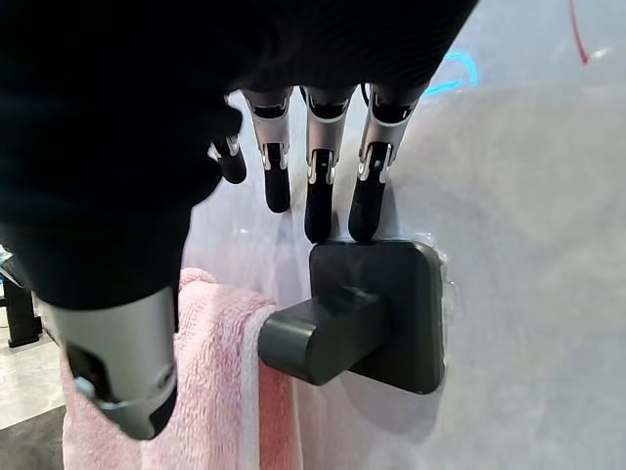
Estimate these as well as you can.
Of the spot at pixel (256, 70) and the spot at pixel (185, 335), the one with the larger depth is the spot at pixel (185, 335).
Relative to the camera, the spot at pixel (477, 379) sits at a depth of 13.9 centimetres.
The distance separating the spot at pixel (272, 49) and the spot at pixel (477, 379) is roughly 15.1 centimetres.
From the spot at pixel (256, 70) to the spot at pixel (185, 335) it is 14.5 centimetres.
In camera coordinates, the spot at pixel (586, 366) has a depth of 11.5 centimetres.
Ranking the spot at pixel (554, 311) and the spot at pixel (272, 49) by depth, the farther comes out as the spot at pixel (554, 311).
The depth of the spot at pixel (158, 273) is 6.5 centimetres.
